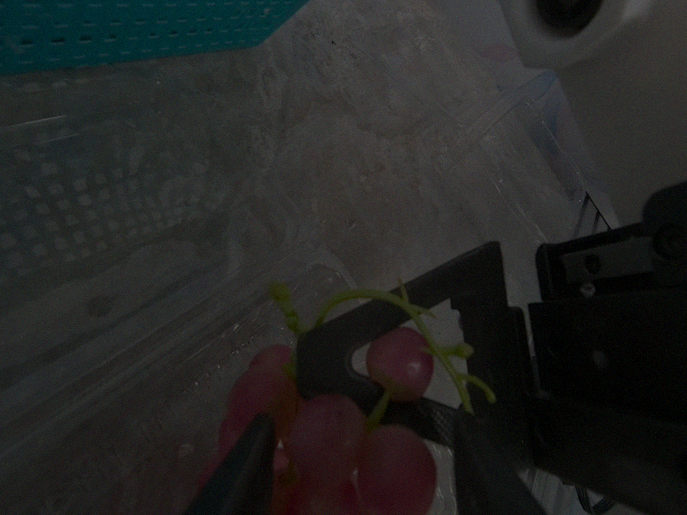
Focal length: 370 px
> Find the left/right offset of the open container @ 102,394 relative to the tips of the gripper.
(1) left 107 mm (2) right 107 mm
(1)
